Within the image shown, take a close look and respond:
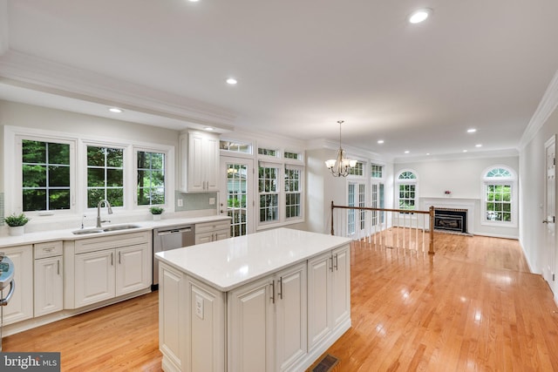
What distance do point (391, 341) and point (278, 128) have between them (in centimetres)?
379

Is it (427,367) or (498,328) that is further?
(498,328)

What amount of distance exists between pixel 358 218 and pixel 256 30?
21.4 ft

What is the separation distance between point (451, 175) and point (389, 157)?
2.03m

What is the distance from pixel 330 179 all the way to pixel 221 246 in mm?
4482

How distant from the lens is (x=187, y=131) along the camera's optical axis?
402 cm

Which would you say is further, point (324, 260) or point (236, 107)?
point (236, 107)

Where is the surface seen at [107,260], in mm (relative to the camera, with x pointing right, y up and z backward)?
(-2022, -885, -2988)

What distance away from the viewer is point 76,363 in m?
2.07

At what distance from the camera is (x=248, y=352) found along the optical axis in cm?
158

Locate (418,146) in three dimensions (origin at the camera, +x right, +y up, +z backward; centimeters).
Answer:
(393, 110, -711)

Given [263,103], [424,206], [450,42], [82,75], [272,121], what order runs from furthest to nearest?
[424,206] > [272,121] > [263,103] > [82,75] > [450,42]

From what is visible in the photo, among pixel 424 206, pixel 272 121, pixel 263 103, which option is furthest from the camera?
pixel 424 206

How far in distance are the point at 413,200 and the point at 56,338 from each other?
9.93 metres

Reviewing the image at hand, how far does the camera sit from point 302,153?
632cm

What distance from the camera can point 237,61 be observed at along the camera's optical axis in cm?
232

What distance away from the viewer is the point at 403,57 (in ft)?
7.24

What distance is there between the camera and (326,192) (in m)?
6.16

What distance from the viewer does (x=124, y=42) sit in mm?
2020

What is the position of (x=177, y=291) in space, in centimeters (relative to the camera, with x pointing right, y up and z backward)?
(-72, -75, -180)

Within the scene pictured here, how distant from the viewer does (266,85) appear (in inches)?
113

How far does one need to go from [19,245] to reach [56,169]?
1049mm

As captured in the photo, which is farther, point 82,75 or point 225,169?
point 225,169
